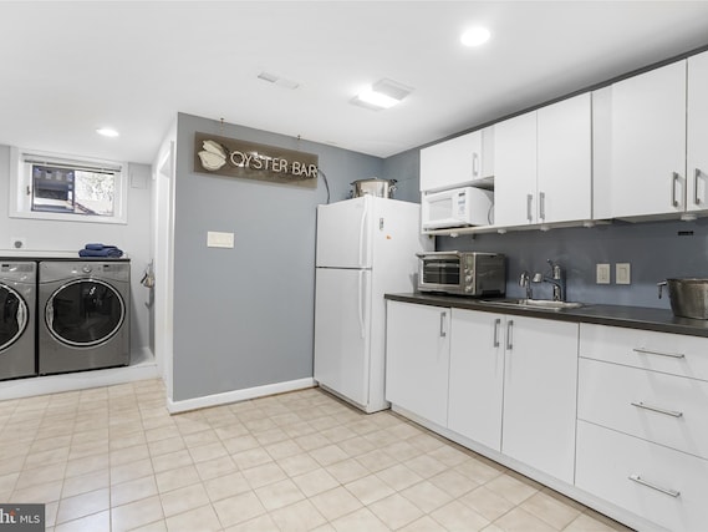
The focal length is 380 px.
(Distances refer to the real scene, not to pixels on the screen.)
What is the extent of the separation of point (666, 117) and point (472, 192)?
45.4 inches

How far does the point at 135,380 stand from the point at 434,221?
3.31 m

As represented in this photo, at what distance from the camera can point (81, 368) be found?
3.66 metres

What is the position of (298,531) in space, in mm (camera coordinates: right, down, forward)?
(-245, 1162, 1651)

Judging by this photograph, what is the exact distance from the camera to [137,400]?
3.25 m

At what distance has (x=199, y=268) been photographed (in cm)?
302

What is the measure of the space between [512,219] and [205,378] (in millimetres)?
2614

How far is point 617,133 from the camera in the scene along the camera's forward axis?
200 cm

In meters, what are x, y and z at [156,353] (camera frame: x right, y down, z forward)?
(-2.10, 0.93, 4.01)

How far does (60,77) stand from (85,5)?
939 millimetres

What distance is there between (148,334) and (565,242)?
180 inches

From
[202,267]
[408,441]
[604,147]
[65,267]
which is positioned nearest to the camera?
[604,147]

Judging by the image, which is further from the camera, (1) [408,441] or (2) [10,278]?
(2) [10,278]

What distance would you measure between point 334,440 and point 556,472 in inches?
52.2

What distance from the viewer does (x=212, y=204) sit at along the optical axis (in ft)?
10.0

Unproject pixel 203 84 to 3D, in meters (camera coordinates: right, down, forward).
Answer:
(-0.98, -1.19, 2.47)

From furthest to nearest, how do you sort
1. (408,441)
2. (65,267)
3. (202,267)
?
(65,267) > (202,267) > (408,441)

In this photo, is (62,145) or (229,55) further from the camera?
(62,145)

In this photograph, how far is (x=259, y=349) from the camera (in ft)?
10.8

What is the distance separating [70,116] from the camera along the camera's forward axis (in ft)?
10.0

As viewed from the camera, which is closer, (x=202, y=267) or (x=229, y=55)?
(x=229, y=55)

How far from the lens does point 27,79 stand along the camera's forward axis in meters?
2.43

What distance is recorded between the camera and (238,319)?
10.5 ft
